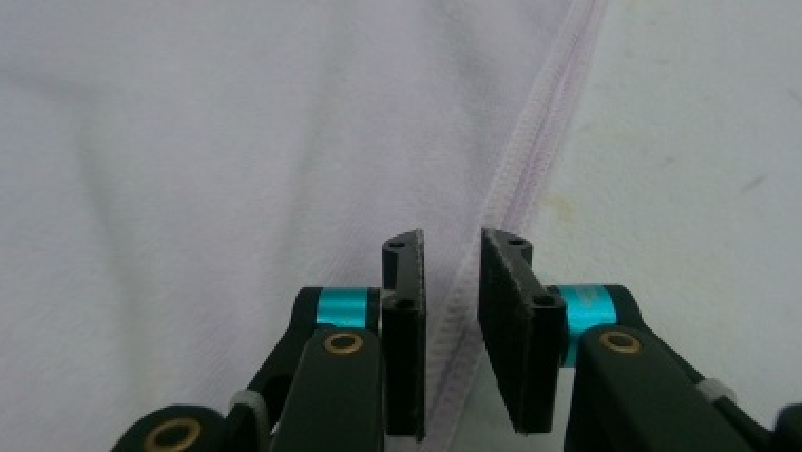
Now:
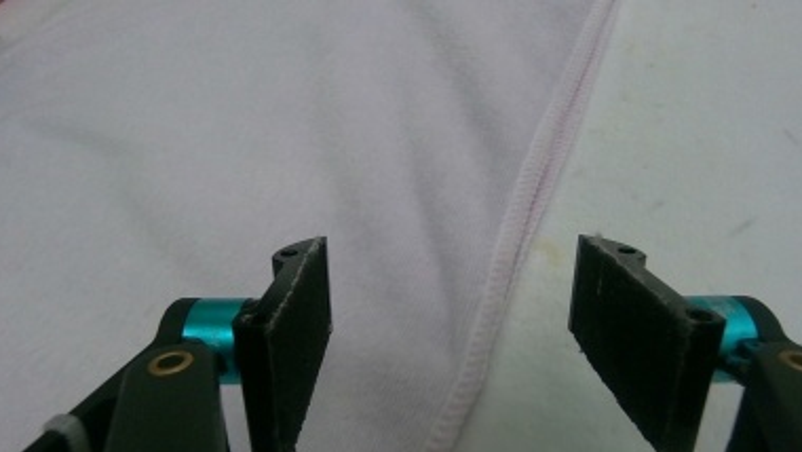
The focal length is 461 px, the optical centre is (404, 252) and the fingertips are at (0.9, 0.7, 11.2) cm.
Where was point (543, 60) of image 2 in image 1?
[540, 14]
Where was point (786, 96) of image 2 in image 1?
[788, 57]
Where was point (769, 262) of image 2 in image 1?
[781, 219]
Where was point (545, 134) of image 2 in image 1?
[543, 88]
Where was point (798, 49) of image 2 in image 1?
[798, 12]
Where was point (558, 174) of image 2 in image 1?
[564, 128]
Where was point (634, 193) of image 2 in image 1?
[643, 148]
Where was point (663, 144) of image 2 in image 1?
[670, 101]
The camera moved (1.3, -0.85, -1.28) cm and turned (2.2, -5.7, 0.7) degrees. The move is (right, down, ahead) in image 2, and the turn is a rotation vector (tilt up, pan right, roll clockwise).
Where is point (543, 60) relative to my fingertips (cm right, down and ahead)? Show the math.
Match in image 1: (540, 14)
Lens distortion: small
Corrected for the turn = (540, 14) rotated by (-2.2, 5.7, -0.7) degrees = (585, 26)
Parallax in x = 585 - 543 = 42 px
Pixels from centre = 585 - 404 = 181 px
Depth = (focal length * move right - pixels from centre * move ahead) / parallax = (461 * 1.3 - 181 * (-1.28)) / 42 = (599.3 - (-231.68)) / 42 = 830.98 / 42 = 19.8 cm
Right of the camera = (x - centre x) * depth / focal length = (543 - 404) * 19.8 / 461 = 6.0 cm
Down from the camera = (y - centre y) * depth / focal length = (60 - 252) * 19.8 / 461 = -8.2 cm
From the fingertips = (right, down, depth) - fingertips = (6.0, -8.2, 19.8) - (0.9, 0.7, 11.2) = (5.1, -8.9, 8.6) cm
Between the fingers? no
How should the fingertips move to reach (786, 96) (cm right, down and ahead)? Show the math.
Match in image 1: (788, 57)
Lens distortion: small
Corrected for the turn = (788, 57) rotated by (-2.2, 5.7, -0.7) degrees = (863, 55)
Parallax in x = 863 - 786 = 77 px
Pixels from centre = 863 - 404 = 459 px
Depth = (focal length * move right - pixels from centre * move ahead) / parallax = (461 * 1.3 - 459 * (-1.28)) / 77 = (599.3 - (-587.52)) / 77 = 1186.82 / 77 = 15.4 cm
Right of the camera: about 12.9 cm
Down from the camera: about -5.3 cm
From the fingertips = (right, down, depth) - fingertips = (12.9, -5.3, 15.4) - (0.9, 0.7, 11.2) = (12.0, -6.0, 4.2) cm
Between the fingers? no
